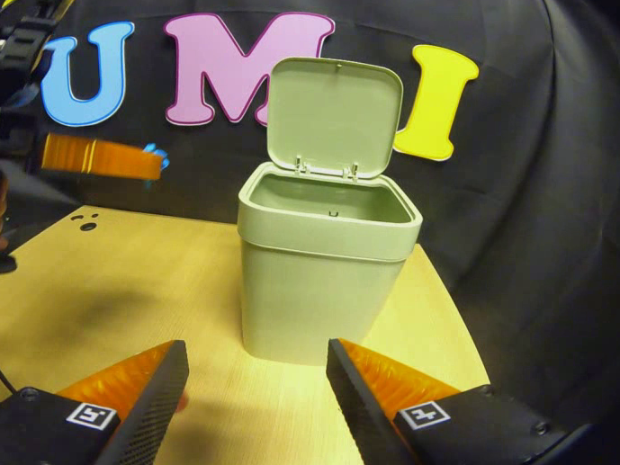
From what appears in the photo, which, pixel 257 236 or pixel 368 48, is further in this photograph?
pixel 368 48

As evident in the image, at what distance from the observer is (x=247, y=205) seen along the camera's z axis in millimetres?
272

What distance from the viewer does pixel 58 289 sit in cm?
41.2

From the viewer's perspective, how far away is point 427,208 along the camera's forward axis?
28.33 inches

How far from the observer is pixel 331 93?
361mm

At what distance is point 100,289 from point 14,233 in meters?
0.59

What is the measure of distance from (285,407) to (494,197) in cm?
75.6

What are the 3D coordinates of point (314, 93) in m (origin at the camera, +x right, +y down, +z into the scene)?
(0.014, -0.220, 0.362)

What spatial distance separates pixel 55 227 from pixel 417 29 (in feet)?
3.64

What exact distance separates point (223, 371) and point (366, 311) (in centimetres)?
23.0

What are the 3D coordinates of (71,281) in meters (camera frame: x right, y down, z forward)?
(-0.491, 0.126, 0.444)

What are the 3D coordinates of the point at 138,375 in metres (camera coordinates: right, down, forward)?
(-0.069, 0.071, 0.092)

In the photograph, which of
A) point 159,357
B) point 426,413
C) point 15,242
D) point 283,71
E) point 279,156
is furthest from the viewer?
point 15,242

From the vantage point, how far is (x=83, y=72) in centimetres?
42.0

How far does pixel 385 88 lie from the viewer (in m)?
0.35

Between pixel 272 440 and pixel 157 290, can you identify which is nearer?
pixel 272 440

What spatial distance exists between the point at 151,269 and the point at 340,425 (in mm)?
506

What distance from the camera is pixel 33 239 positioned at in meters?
0.53

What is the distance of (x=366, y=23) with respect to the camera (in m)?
0.42

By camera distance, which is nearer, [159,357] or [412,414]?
[412,414]

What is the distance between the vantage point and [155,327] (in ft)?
1.34

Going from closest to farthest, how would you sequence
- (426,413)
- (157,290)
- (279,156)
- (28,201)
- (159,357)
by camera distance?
(426,413)
(159,357)
(279,156)
(157,290)
(28,201)

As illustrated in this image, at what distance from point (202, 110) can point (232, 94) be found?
0.08m
